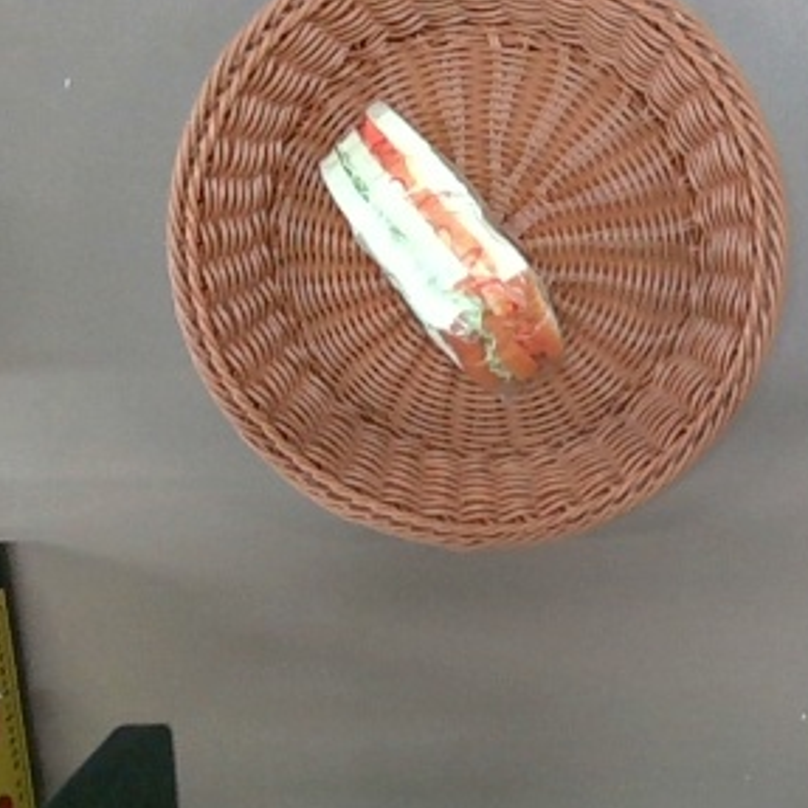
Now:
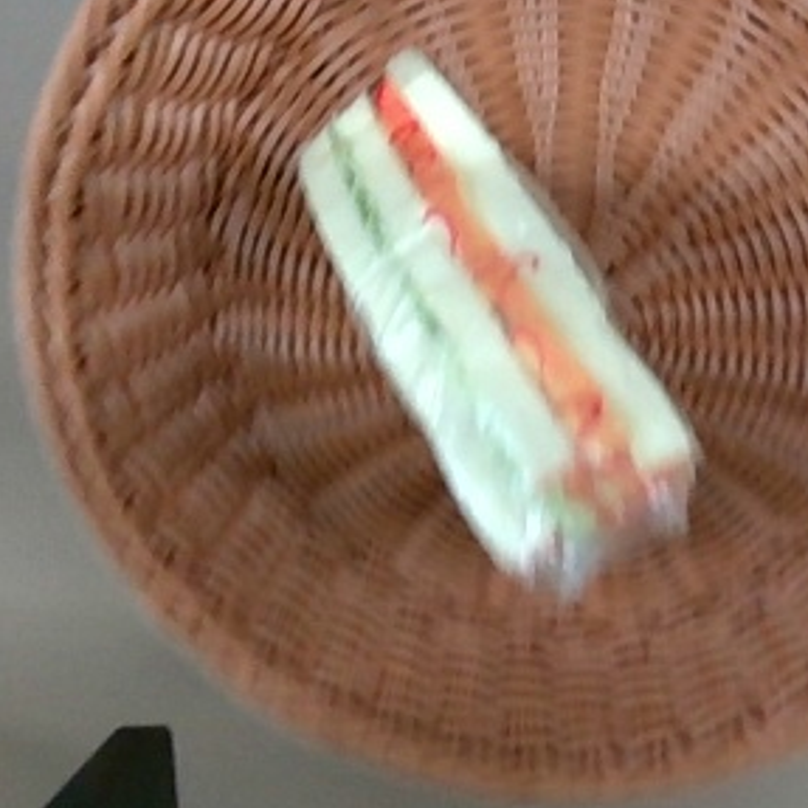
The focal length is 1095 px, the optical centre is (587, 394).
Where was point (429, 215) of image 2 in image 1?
[392, 181]
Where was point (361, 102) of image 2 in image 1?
[353, 133]
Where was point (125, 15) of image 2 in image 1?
[225, 91]
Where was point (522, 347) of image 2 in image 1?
[441, 234]
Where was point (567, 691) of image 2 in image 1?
[503, 488]
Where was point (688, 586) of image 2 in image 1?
[576, 424]
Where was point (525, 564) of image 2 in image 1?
[446, 333]
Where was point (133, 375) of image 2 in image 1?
[232, 300]
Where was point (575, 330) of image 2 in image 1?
[468, 223]
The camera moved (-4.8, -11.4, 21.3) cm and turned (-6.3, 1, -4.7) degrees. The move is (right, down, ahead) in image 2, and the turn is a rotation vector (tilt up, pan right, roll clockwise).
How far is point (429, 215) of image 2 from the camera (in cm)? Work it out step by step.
Same point in image 1: (392, 181)
Lens distortion: small
With the camera's turn undone = (392, 181) rotated by (6.3, -1, 4.7) degrees = (390, 35)
Parallax in y = 35 - 215 = -180 px
Pixels from centre = 35 - 394 = -359 px
Depth = (focal length × move down - pixels from centre × move ahead) / parallax = (1095 × (-11.4) - (-359) × 21.3) / (-180) = (-12483 - (-7646.7)) / (-180) = -4836.3 / (-180) = 26.9 cm
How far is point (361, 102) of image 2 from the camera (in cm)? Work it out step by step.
Same point in image 1: (353, 133)
Lens distortion: small
With the camera's turn undone = (353, 133) rotated by (6.3, -1, 4.7) degrees = (353, -19)
Parallax in y = -19 - 102 = -121 px
Pixels from centre = -19 - 394 = -413 px
Depth = (focal length × move down - pixels from centre × move ahead) / parallax = (1095 × (-11.4) - (-413) × 21.3) / (-121) = (-12483 - (-8796.9)) / (-121) = -3686.1 / (-121) = 30.5 cm
